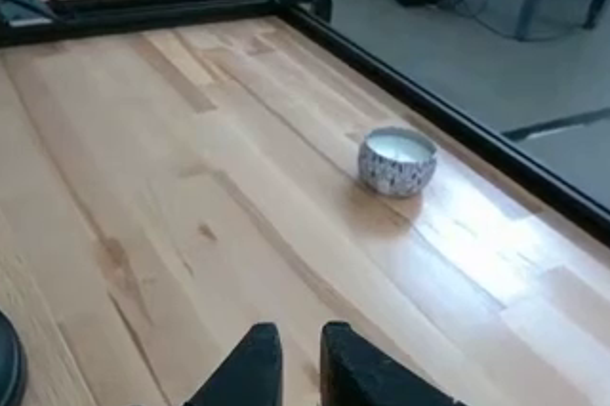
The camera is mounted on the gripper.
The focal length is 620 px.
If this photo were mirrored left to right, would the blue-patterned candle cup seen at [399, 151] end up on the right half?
No
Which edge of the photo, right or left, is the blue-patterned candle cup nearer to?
Right
